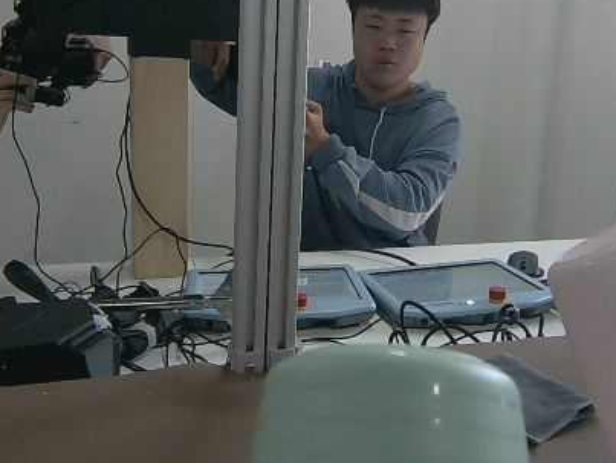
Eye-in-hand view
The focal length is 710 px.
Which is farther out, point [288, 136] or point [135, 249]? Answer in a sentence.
Point [135, 249] is deeper.
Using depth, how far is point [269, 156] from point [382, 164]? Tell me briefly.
Around 0.929 metres.
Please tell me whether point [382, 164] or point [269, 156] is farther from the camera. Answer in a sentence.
Point [382, 164] is further.
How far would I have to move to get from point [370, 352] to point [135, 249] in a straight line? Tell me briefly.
About 1.182 metres.
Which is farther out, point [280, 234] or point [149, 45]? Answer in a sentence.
Point [149, 45] is further.
